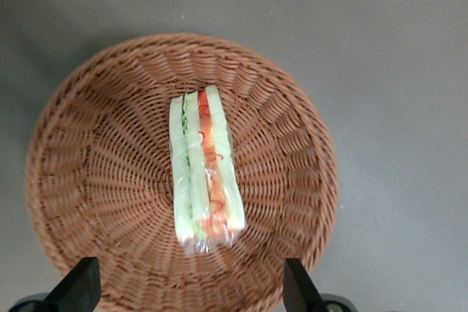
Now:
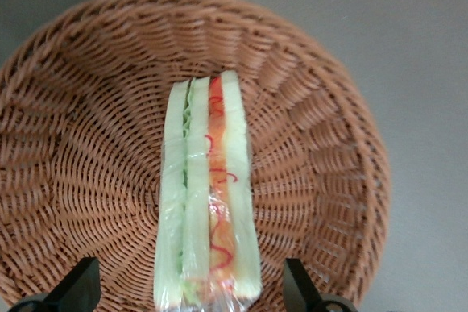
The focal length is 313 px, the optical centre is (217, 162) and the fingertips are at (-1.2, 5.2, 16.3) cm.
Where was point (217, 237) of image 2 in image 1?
[213, 194]
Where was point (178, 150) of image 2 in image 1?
[181, 143]
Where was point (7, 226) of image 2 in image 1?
[57, 218]
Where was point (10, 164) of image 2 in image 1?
[56, 171]
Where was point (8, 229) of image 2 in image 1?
[58, 220]
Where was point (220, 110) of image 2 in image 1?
[207, 114]
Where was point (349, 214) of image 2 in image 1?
[310, 180]
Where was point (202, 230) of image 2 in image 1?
[203, 191]
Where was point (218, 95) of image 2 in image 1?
[205, 103]
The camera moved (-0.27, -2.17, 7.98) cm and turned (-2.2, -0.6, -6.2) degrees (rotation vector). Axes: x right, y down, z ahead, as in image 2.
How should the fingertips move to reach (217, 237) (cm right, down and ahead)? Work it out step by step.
Same point in image 1: (213, 194)
Lens distortion: small
Corrected for the turn = (213, 194) rotated by (2.2, 0.6, 6.2) degrees = (214, 181)
Parallax in y = 181 - 237 = -56 px
Pixels from centre = 181 - 162 = 19 px
Depth = (focal length * move down - pixels from centre * move ahead) / parallax = (313 * (-2.17) - 19 * 7.98) / (-56) = (-679.21 - 151.62) / (-56) = -830.83 / (-56) = 14.8 cm
Right of the camera = (x - centre x) * depth / focal length = (217 - 217) * 14.8 / 313 = 0.0 cm
Down from the camera = (y - centre y) * depth / focal length = (237 - 162) * 14.8 / 313 = 3.5 cm
From the fingertips = (right, down, depth) - fingertips = (0.0, 3.5, 14.8) - (-1.2, 5.2, 16.3) = (1.2, -1.7, -1.5) cm
Between the fingers? no
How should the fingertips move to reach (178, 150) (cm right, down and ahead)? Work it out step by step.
Same point in image 1: (181, 143)
Lens distortion: small
Corrected for the turn = (181, 143) rotated by (2.2, 0.6, 6.2) degrees = (187, 127)
Parallax in y = 127 - 150 = -23 px
Pixels from centre = 127 - 162 = -35 px
Depth = (focal length * move down - pixels from centre * move ahead) / parallax = (313 * (-2.17) - (-35) * 7.98) / (-23) = (-679.21 - (-279.3)) / (-23) = -399.91 / (-23) = 17.4 cm
Right of the camera = (x - centre x) * depth / focal length = (178 - 217) * 17.4 / 313 = -2.2 cm
Down from the camera = (y - centre y) * depth / focal length = (150 - 162) * 17.4 / 313 = -0.7 cm
From the fingertips = (right, down, depth) - fingertips = (-2.2, -0.7, 17.4) - (-1.2, 5.2, 16.3) = (-1.0, -5.9, 1.1) cm
Between the fingers? no
